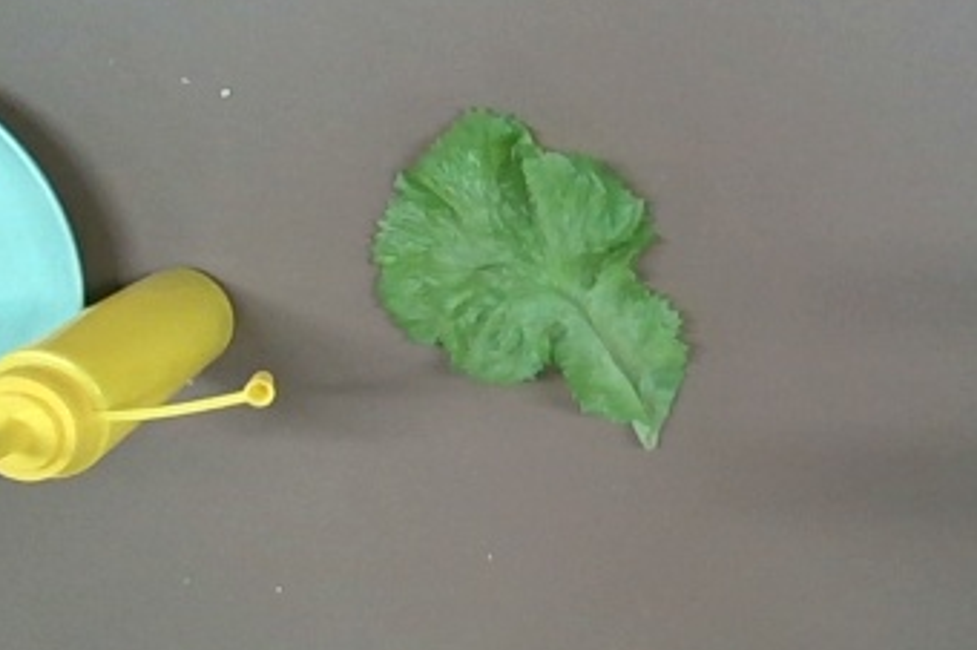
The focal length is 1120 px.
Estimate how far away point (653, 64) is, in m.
0.482
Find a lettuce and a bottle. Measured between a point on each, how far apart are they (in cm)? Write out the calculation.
Lettuce: at (524, 274), depth ≈ 49.7 cm
Bottle: at (102, 381), depth ≈ 38.4 cm
Gap in the image plane ≈ 14.5 cm
Depth gap = 49.7 − 38.4 = 11.3 cm
Distance = √(gap in the image plane² + depth gap²) = √(14.5² + 11.3²) = 18.4 cm
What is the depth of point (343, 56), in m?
0.482
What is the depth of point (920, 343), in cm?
51.6
